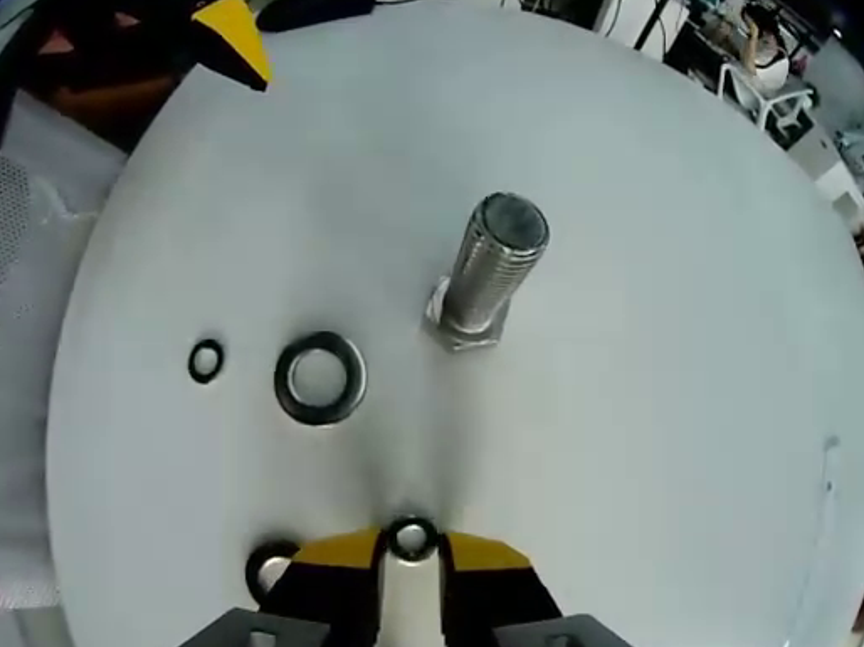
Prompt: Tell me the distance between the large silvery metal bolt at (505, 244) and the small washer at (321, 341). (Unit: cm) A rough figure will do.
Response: 8 cm.

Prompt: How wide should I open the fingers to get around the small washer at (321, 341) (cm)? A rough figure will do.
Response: 3 cm.

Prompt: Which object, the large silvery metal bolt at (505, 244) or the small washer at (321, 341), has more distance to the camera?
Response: The small washer.

